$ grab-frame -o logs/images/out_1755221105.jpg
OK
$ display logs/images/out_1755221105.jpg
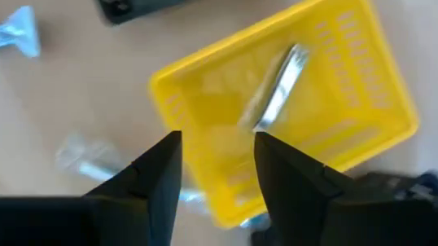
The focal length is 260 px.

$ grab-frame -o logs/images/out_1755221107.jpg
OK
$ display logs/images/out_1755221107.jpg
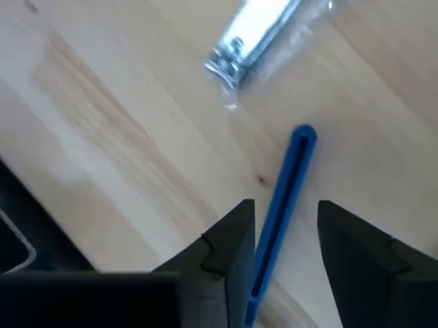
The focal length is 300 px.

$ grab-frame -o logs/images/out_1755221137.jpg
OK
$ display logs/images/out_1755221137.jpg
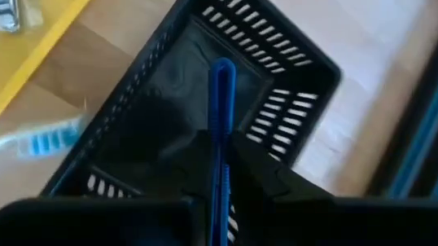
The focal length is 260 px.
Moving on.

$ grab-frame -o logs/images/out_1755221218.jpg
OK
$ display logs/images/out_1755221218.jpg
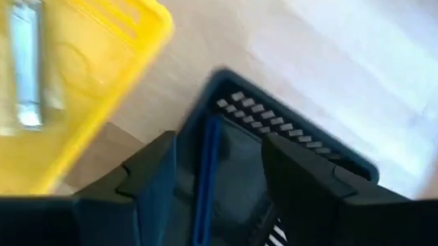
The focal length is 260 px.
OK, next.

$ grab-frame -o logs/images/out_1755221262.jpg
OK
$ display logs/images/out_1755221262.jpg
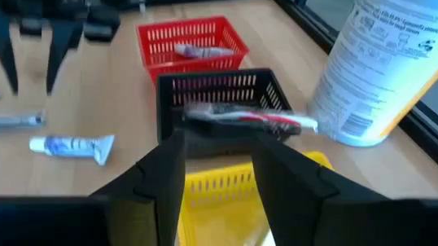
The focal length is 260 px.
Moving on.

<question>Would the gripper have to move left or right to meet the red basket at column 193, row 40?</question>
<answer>Left.</answer>
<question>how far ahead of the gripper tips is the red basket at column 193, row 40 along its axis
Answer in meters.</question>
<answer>0.373 meters.</answer>
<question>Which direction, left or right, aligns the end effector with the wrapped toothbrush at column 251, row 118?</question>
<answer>Right.</answer>
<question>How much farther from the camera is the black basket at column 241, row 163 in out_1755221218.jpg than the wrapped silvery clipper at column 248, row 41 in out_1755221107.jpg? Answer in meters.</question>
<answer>0.072 meters.</answer>
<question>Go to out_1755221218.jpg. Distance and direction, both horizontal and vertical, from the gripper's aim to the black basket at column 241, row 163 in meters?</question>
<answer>Right 0.020 meters, down 0.050 meters.</answer>
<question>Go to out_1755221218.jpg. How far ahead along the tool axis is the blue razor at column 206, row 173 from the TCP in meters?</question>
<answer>0.052 meters.</answer>
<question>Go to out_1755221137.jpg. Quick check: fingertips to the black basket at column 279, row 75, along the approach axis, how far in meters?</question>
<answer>0.096 meters.</answer>
